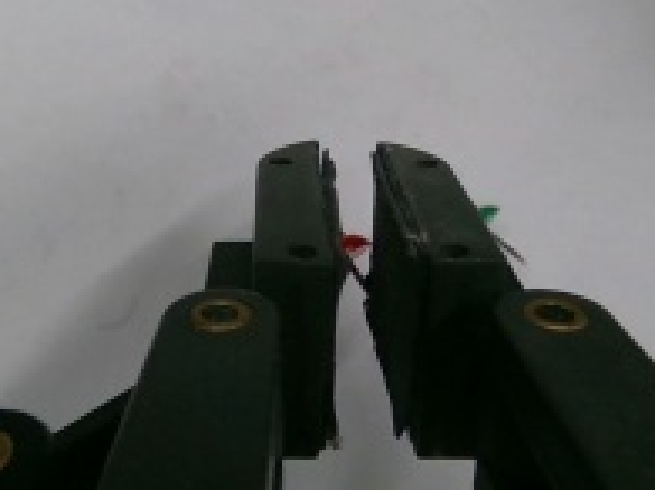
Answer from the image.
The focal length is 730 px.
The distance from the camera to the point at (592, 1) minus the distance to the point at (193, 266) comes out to 2.4 inches.
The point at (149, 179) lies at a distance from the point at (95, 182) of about 0.4 inches.
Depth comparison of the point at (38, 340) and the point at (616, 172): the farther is the point at (616, 172).
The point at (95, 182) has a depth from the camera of 4.9 inches.
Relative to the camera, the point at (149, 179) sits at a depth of 5.0 inches.
